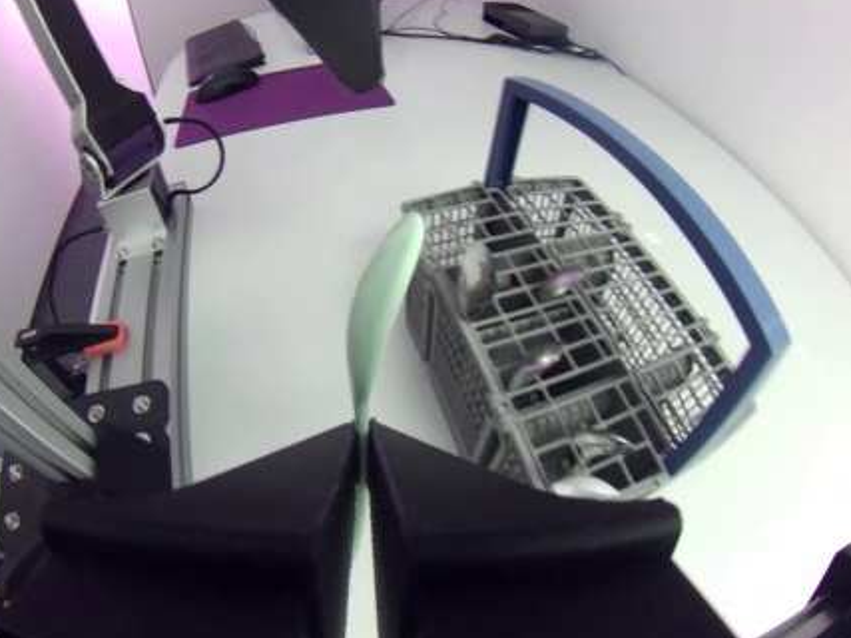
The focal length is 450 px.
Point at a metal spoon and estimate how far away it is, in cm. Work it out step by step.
Position in the image: (477, 284)
Opposite edges: (476, 244), (476, 314)
Span in pixels = 314 - 244 = 70 px
Actual span ≈ 3.6 cm
Depth = focal length × actual span / span in pixels = 450 × 3.6 / 70 = 23.1 cm
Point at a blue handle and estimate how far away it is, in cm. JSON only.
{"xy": [527, 90], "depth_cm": 21.6}
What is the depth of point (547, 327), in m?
0.224
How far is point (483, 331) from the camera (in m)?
0.231
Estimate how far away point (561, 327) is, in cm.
22.5
